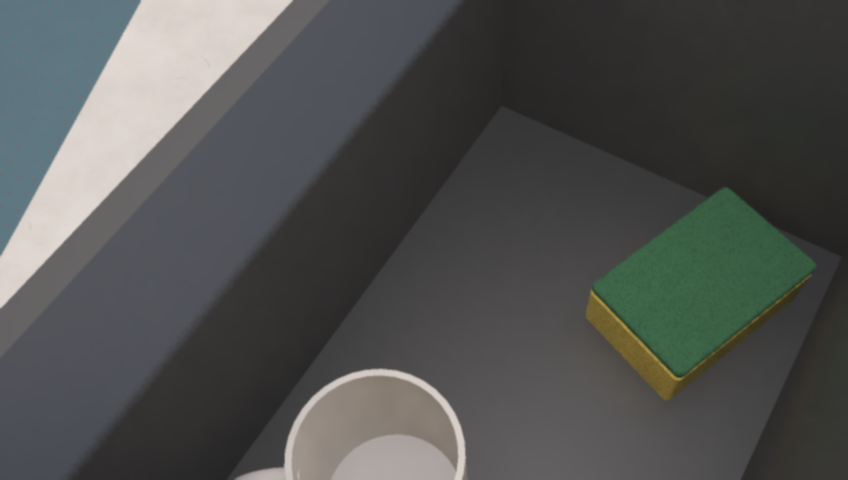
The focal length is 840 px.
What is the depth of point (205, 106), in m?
0.31
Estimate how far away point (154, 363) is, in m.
0.34
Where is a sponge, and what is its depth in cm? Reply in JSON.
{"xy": [697, 291], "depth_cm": 45.3}
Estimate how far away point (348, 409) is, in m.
0.41
